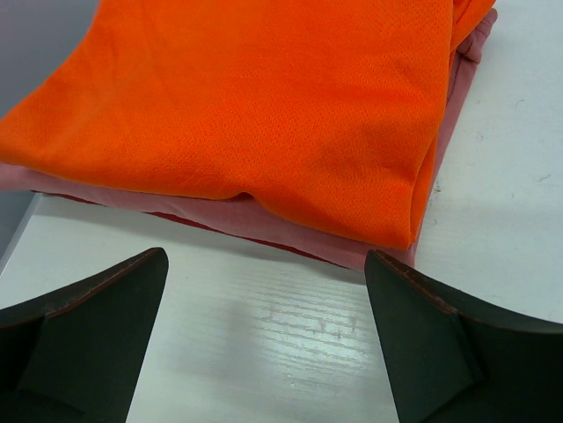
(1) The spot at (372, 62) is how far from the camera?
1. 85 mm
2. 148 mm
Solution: 2
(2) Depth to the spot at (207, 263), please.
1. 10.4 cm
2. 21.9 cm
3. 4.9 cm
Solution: 2
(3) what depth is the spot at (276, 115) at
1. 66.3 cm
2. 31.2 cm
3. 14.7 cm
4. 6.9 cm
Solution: 3
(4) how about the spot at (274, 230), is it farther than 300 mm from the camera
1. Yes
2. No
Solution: 2
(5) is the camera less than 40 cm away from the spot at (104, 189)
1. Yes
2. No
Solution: 1
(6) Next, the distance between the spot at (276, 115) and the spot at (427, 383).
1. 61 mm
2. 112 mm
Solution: 2
